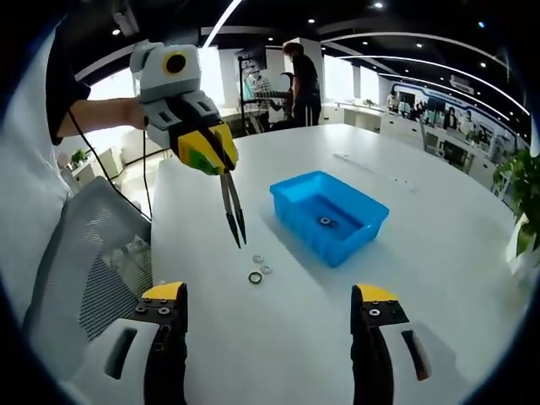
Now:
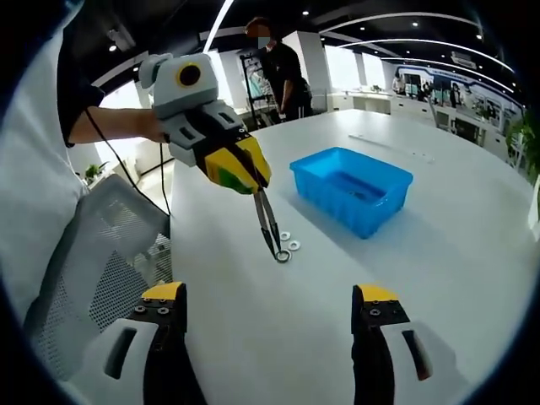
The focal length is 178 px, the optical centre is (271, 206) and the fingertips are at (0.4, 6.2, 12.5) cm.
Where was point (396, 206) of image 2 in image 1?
[369, 237]
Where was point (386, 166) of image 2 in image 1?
[363, 197]
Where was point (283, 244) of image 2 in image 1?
[257, 264]
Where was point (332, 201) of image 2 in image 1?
[306, 228]
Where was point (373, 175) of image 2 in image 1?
[350, 203]
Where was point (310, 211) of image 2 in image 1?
[285, 235]
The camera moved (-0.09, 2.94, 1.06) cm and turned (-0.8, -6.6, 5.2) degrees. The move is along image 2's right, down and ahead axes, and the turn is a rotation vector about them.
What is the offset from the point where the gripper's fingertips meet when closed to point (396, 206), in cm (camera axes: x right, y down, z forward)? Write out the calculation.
Match in image 1: (369, 237)
Lens distortion: too large to triangulate
Depth ≈ 20.6 cm
Right of the camera ≈ 17.7 cm
Down from the camera ≈ 0.0 cm
From the fingertips = (right, down, depth) − fingertips = (17.7, 0.0, 20.6) − (0.4, 6.2, 12.5) = (17.3, -6.2, 8.1) cm
Would closing now pinch that exact spot? no
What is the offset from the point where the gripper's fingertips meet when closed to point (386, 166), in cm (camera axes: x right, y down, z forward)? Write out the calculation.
Match in image 1: (363, 197)
Lens distortion: too large to triangulate
Depth ≈ 23.3 cm
Right of the camera ≈ 18.0 cm
Down from the camera ≈ -6.2 cm
From the fingertips = (right, down, depth) − fingertips = (18.0, -6.2, 23.3) − (0.4, 6.2, 12.5) = (17.6, -12.4, 10.8) cm
Would closing now pinch that exact spot? no
